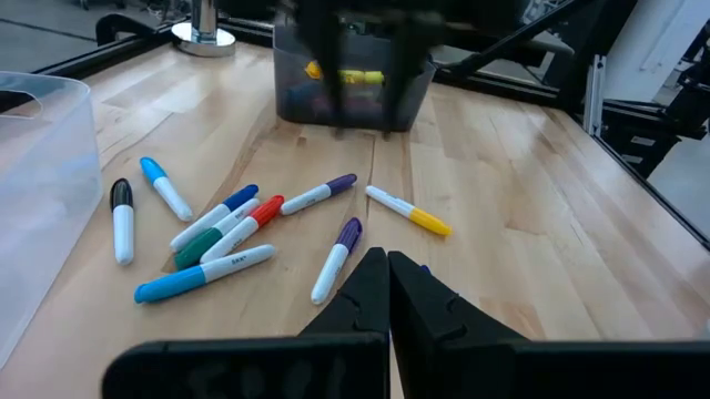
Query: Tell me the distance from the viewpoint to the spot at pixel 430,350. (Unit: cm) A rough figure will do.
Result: 6 centimeters
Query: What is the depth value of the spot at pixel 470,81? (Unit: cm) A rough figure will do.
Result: 60 centimeters
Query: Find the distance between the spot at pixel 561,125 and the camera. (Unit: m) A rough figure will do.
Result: 0.48 meters
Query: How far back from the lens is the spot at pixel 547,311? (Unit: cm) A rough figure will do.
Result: 22 centimeters
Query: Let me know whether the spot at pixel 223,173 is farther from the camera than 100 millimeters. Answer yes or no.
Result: yes
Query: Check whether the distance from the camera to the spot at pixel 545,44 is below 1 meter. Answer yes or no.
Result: yes
